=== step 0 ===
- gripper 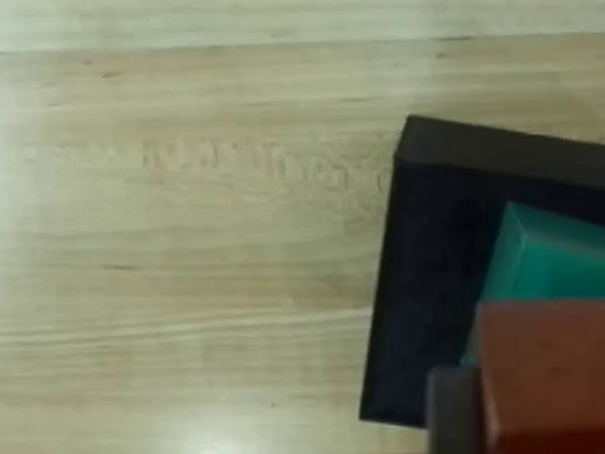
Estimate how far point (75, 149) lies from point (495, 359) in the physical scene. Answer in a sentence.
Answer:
It comes to 20.1 cm.
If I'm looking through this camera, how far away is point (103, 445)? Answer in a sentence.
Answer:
It's roughly 34.0 cm from the lens.
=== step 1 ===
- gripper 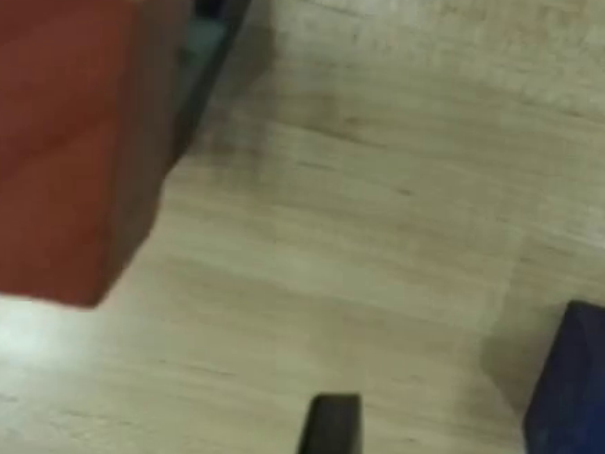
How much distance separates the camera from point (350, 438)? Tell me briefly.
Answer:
Maybe 13.5 cm.
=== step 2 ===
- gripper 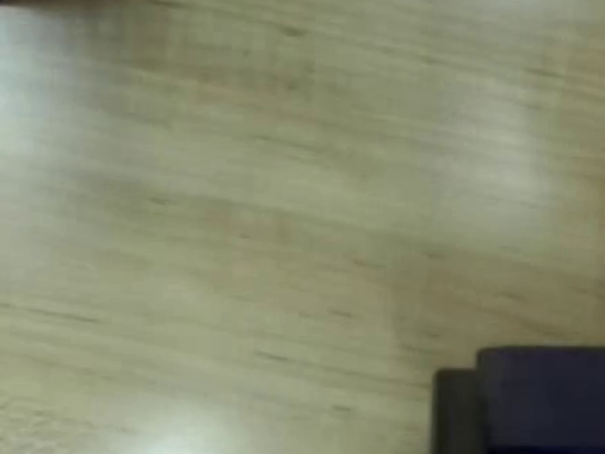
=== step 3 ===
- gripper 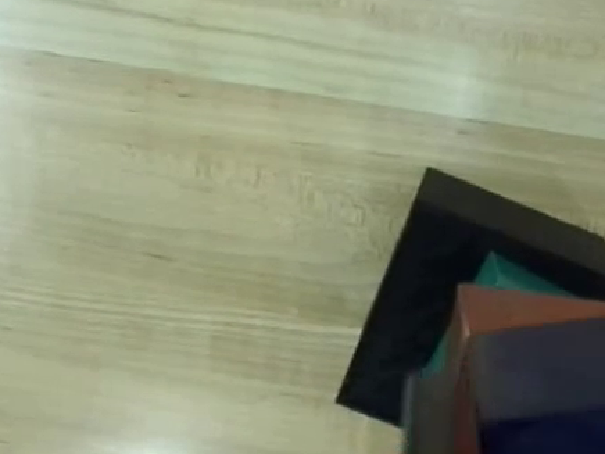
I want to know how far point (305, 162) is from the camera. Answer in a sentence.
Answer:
I'd say 35.7 cm.
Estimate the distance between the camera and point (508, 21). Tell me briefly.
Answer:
Approximately 33.5 cm.
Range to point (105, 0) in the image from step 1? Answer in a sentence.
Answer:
It's roughly 15.4 cm from the lens.
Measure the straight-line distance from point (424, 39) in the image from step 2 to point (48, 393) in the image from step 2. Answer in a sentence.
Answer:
My estimate is 13.1 cm.
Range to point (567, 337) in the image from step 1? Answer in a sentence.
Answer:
It's roughly 31.7 cm from the lens.
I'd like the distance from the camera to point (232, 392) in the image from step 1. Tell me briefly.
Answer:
About 35.3 cm.
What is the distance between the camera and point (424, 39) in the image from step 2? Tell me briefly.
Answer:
Somewhere near 23.0 cm.
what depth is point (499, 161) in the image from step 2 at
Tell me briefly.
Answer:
Around 23.0 cm.
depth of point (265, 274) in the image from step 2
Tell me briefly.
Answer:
Looks like 25.0 cm.
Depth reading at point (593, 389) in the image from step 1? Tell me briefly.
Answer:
About 28.1 cm from the camera.
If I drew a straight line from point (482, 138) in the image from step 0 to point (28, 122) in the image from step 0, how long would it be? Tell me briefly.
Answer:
About 13.5 cm.
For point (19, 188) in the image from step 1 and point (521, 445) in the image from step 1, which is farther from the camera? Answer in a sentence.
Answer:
Point (521, 445) in the image from step 1 is further away.
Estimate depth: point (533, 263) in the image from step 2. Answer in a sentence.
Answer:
I'd say 23.2 cm.
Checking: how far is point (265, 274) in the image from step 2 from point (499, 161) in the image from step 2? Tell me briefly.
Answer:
Approximately 6.3 cm.
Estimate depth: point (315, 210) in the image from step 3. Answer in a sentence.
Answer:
Its depth is about 36.0 cm.
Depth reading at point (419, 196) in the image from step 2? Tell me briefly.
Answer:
23.6 cm or so.
